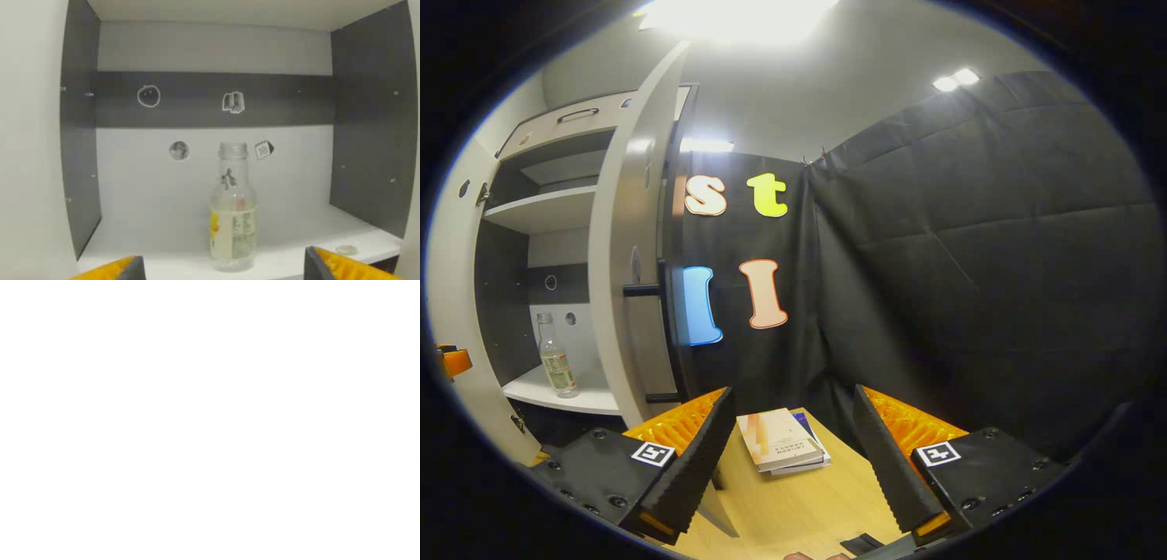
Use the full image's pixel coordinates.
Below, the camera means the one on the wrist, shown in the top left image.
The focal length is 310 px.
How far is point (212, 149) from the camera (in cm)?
61.5
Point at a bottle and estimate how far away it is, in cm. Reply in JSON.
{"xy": [232, 207], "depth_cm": 37.9}
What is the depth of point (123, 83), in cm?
59.3
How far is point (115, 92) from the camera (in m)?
0.590
